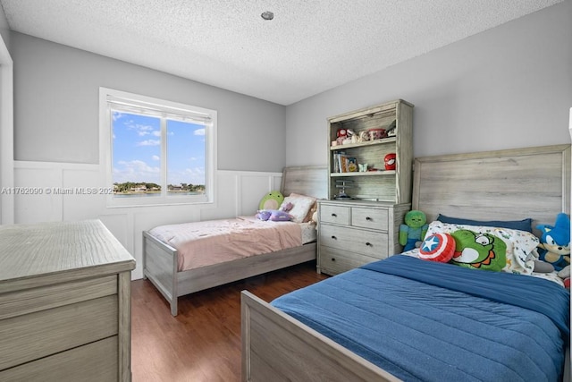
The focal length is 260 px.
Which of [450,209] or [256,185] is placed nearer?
[450,209]

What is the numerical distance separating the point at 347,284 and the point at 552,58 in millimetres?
2445

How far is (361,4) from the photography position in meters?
2.04

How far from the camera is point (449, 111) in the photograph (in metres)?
2.63

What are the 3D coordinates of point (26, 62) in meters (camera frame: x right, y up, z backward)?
(-2.48, 1.23, -2.49)

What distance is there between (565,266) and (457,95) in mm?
1669

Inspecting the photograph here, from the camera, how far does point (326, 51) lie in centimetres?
276

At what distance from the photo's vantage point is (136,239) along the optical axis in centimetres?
307

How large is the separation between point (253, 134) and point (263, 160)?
45 cm

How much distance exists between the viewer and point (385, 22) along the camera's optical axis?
7.45 ft

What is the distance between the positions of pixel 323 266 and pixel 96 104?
3170 millimetres

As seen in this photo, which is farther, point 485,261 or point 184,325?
point 184,325

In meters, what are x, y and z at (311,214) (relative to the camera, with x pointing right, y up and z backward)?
(0.35, -0.32, -3.61)

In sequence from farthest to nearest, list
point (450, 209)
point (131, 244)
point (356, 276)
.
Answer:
point (131, 244), point (450, 209), point (356, 276)

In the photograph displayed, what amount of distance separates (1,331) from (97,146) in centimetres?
289

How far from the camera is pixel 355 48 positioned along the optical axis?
8.86 feet

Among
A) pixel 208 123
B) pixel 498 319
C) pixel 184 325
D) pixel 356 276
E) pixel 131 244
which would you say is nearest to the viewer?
pixel 498 319

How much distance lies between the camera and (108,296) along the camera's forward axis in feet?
2.08

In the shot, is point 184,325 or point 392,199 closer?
point 184,325

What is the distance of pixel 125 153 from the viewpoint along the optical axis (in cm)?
315

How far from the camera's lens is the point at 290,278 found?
123 inches

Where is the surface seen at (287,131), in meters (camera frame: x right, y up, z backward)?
(0.02, 1.05, -4.57)

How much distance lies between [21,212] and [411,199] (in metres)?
3.89
